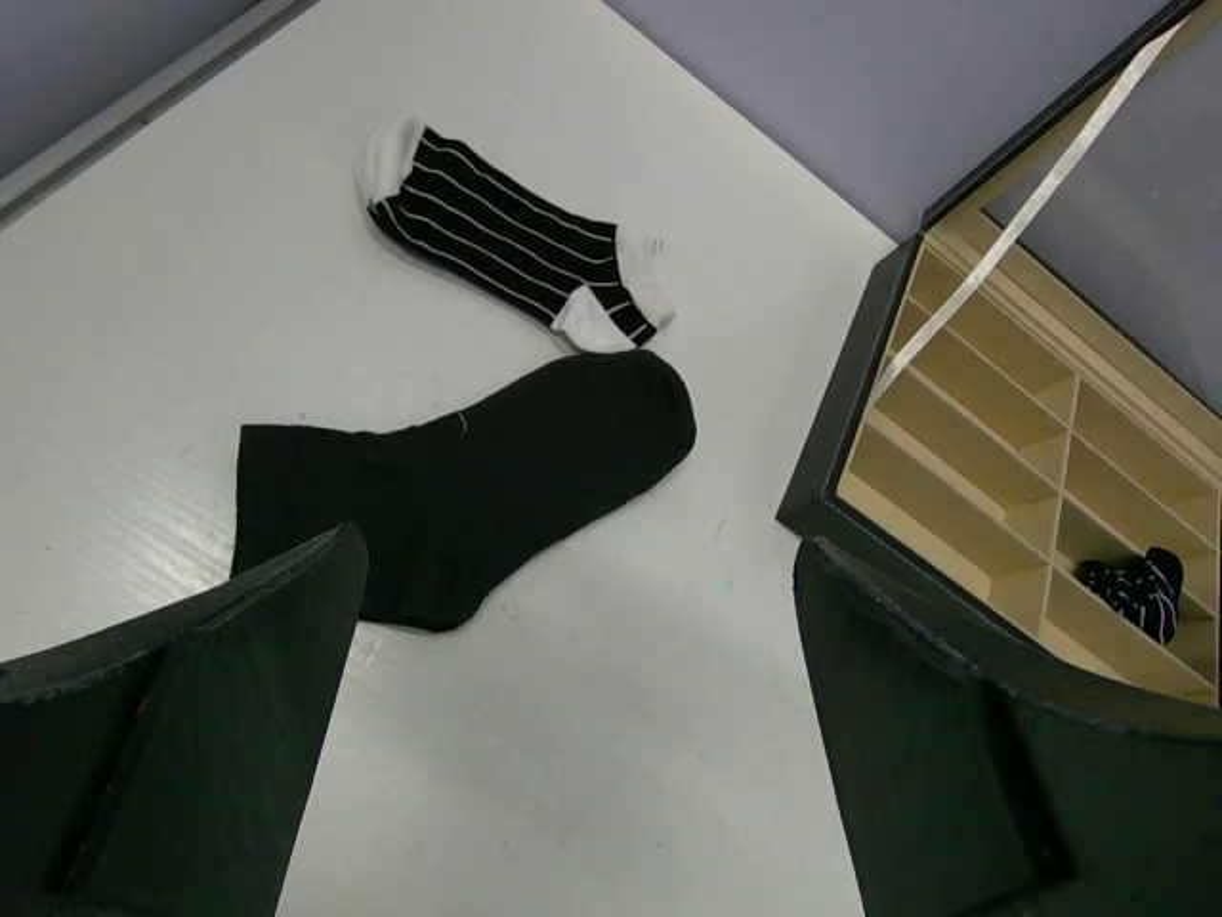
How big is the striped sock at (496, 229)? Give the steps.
Actual span ≈ 19.3 cm
Edges: (363, 155), (663, 322)
Span in pixels = sqrt((663 - 363)^2 + (322 - 155)^2) = 343 px
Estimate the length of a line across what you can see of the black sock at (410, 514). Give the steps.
Actual span ≈ 23.5 cm
Edges: (235, 552), (685, 455)
Span in pixels = sqrt((685 - 235)^2 + (552 - 455)^2) = 460 px
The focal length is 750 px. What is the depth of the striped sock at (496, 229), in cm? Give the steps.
Distance = focal length * actual span / span in pixels = 750 * 19.3 / 343 = 42.2 cm
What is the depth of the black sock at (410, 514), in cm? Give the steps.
Distance = focal length * actual span / span in pixels = 750 * 23.5 / 460 = 38.3 cm
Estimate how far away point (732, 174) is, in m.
0.541
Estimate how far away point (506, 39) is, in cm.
49.5
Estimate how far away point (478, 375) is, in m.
0.403
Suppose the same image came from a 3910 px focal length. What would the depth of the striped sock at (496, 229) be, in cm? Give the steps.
Distance = focal length * actual span / span in pixels = 3910 * 19.3 / 343 = 220.0 cm
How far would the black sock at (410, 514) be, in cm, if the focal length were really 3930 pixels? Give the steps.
Distance = focal length * actual span / span in pixels = 3930 * 23.5 / 460 = 200.8 cm
